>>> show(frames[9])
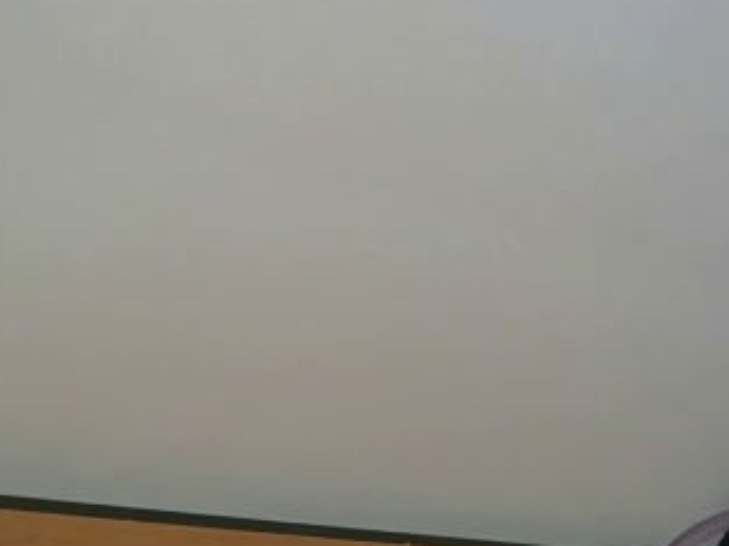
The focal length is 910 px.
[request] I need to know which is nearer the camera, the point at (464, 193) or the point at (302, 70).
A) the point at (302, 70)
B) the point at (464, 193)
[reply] A)
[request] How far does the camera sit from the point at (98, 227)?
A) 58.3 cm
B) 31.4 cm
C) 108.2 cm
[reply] A)
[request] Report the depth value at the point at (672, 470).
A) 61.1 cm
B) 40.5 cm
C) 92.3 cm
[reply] C)
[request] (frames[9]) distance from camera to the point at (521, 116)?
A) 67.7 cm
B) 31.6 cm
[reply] A)
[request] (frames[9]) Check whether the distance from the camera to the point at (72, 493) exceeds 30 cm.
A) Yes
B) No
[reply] A)
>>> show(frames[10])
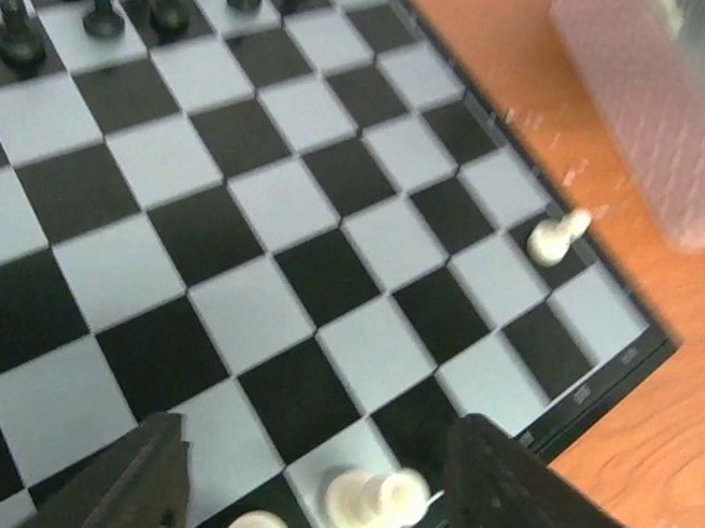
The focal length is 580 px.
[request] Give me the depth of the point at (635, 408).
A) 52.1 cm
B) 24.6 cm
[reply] B)
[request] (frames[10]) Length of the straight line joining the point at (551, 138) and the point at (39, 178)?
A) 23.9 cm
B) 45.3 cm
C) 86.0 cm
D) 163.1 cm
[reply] A)
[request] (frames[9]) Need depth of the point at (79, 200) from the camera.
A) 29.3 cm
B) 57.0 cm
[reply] B)
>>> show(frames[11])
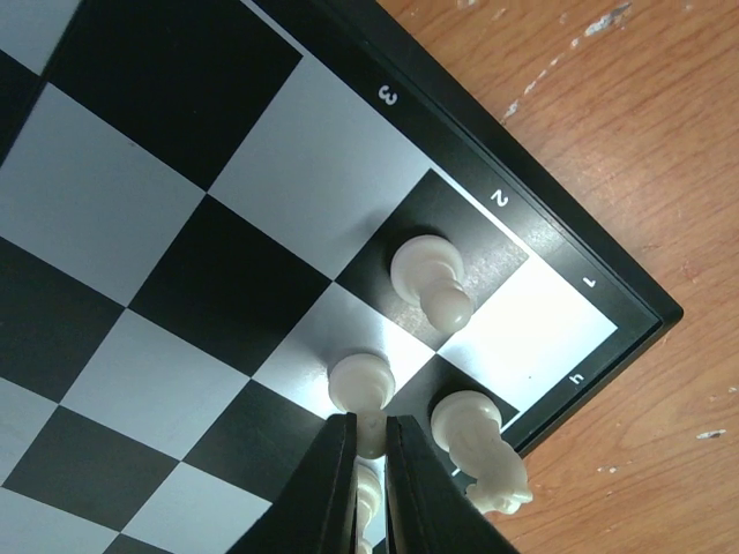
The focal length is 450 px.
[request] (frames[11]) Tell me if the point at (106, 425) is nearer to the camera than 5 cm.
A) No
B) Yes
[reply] A)
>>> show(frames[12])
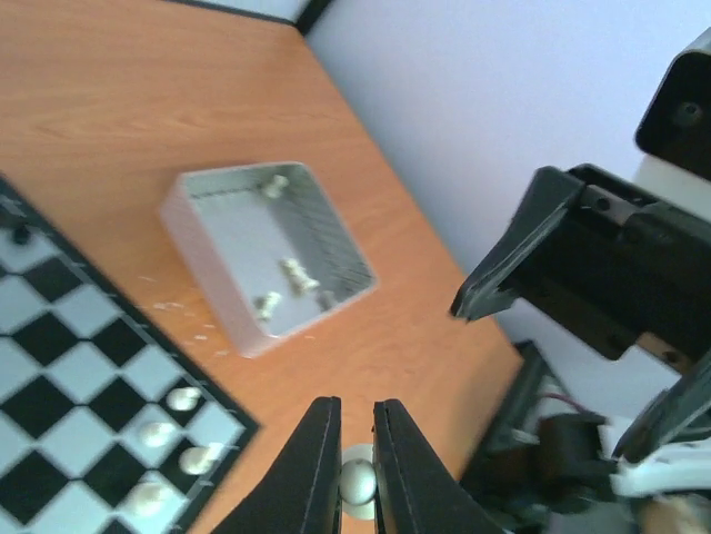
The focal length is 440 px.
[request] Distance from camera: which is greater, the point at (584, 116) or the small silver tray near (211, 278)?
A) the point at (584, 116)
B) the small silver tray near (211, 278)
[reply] A)
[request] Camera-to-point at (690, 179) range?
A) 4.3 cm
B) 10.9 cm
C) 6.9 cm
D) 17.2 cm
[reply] D)
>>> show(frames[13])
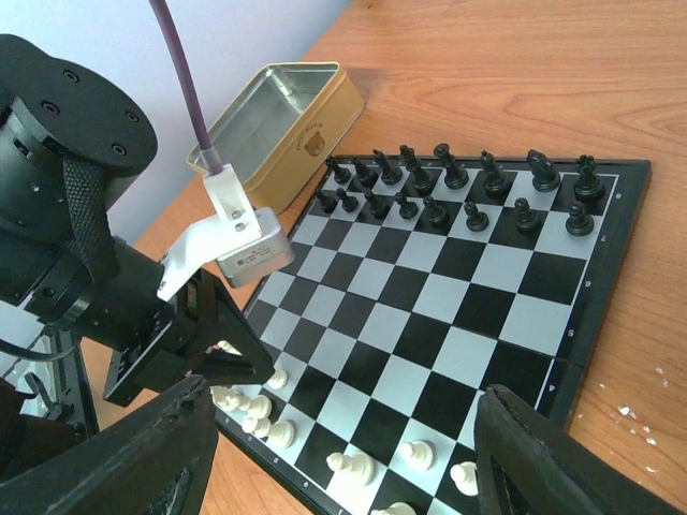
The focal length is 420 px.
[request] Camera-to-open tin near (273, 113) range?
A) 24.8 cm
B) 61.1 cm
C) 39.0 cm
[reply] B)
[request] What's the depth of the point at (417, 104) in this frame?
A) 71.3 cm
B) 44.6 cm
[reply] B)
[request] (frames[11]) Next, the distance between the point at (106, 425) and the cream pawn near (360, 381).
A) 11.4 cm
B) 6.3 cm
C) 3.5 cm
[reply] B)
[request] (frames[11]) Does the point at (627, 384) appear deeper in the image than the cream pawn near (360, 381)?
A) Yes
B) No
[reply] A)
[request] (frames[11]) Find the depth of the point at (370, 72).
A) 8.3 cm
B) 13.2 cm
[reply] A)
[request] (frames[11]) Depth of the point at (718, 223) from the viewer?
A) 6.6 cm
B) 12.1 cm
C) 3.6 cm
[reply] B)
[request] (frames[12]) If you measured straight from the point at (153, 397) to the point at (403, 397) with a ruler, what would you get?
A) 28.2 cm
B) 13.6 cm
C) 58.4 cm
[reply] A)
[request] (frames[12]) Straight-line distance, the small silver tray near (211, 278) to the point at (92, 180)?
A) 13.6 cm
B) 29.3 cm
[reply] A)
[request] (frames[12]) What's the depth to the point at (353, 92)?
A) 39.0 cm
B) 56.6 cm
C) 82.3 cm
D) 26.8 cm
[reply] C)
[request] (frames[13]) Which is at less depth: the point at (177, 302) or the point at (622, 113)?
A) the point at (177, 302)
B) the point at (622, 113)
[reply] A)
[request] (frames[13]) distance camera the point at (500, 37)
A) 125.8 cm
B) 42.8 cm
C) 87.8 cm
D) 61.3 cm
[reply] B)
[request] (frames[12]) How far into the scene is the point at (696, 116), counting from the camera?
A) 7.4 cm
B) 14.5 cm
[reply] B)
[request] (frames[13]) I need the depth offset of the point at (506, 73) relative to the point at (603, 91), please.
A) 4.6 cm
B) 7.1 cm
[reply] B)
